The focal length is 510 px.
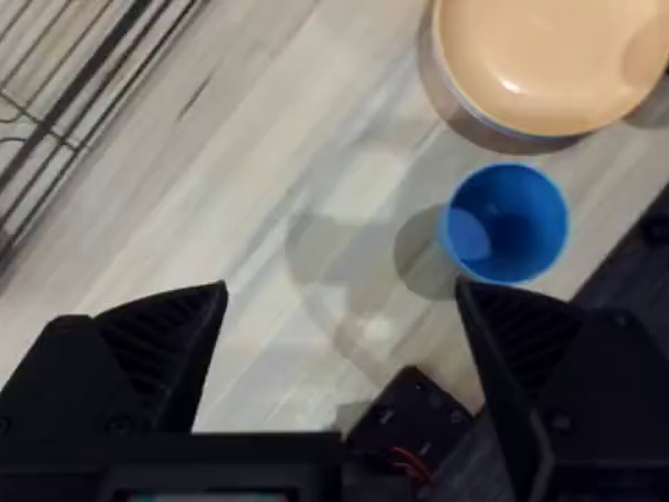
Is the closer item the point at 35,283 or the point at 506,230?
the point at 506,230

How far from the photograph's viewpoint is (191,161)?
1.378ft

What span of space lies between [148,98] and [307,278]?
0.199 meters

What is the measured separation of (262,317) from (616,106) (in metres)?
0.314

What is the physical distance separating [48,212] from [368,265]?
0.890 ft

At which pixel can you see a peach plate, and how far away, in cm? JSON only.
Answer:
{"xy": [551, 57], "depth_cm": 38.9}

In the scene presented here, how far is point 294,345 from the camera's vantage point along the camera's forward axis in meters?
0.418

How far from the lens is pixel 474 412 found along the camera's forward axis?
41.5 centimetres

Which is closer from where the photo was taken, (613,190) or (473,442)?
(613,190)

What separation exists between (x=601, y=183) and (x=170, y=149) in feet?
1.145

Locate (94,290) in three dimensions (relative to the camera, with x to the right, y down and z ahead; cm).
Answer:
(-20.0, 3.3, 42.5)

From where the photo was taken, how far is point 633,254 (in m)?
1.230

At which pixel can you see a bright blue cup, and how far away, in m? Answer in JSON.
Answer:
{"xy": [505, 225], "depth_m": 0.386}

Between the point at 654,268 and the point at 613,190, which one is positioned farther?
the point at 654,268

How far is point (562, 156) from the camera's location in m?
0.406

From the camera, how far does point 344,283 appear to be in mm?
415

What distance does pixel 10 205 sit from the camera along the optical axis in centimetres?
42.6

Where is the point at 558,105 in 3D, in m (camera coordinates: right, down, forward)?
(0.171, -0.112, 0.389)

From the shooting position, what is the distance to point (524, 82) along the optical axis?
1.285 ft
